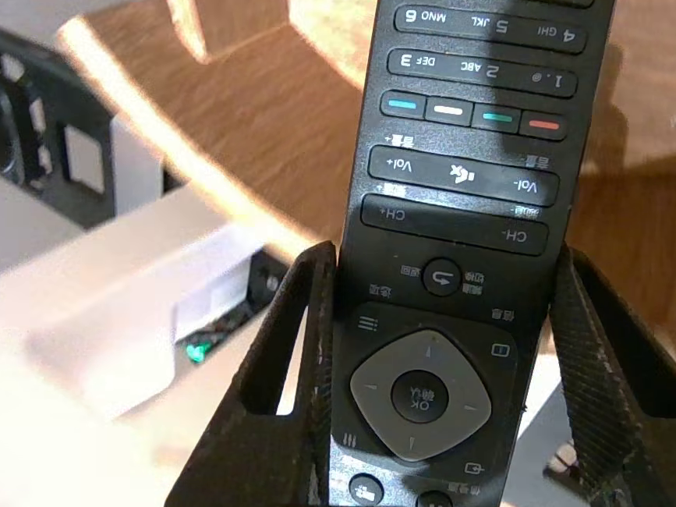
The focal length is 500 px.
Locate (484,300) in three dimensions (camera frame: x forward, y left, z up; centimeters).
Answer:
(10.4, -3.1, -1.0)

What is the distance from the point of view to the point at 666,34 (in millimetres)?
183

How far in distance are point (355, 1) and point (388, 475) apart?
0.741 feet

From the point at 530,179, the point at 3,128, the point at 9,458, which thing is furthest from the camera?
the point at 3,128

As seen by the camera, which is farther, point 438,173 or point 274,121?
point 274,121

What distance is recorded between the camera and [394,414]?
4.34 inches

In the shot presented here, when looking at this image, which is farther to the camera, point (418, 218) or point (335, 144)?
point (335, 144)

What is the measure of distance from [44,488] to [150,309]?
12.0cm

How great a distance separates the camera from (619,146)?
21.7 cm

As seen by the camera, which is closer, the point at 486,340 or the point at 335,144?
the point at 486,340

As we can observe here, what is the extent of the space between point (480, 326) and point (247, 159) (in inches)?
6.20

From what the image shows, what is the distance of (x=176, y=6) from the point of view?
0.237 meters

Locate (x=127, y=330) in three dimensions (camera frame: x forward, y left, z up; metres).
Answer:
(0.285, 0.114, -0.042)

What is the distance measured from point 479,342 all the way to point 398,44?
0.065m

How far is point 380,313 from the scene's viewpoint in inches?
4.35

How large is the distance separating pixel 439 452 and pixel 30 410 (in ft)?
0.571

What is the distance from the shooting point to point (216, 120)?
23.5cm

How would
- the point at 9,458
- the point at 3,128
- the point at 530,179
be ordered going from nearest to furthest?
1. the point at 530,179
2. the point at 9,458
3. the point at 3,128

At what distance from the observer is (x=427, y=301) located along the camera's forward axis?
0.108 meters

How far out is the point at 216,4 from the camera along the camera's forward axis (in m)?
0.237

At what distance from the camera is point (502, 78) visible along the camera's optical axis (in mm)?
99

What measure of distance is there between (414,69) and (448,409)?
0.073m

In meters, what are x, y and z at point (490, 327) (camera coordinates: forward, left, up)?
(0.104, -0.032, -0.016)
